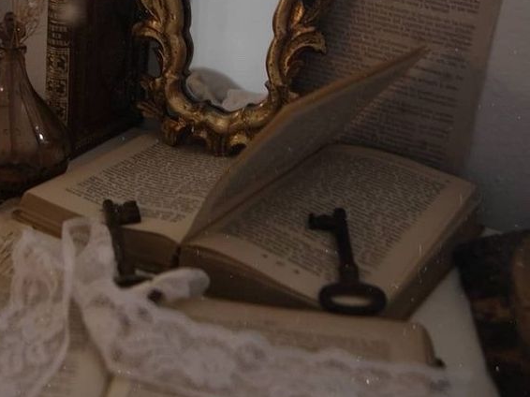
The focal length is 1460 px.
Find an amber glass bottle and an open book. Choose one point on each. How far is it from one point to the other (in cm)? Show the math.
Amber glass bottle: at (10, 127), depth ≈ 79.6 cm
Open book: at (279, 204), depth ≈ 75.7 cm
Difference in the image plane ≈ 15.0 cm
Depth difference = 79.6 − 75.7 = 3.9 cm
Straight-line distance = √(difference in the image plane² + depth difference²) = √(15.0² + 3.9²) = 15.5 cm
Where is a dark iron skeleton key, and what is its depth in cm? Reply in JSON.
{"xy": [348, 272], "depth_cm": 69.7}
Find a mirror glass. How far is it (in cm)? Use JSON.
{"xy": [231, 13], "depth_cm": 82.6}
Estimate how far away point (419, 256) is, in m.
0.721
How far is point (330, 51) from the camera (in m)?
0.831
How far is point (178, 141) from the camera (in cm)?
84.9
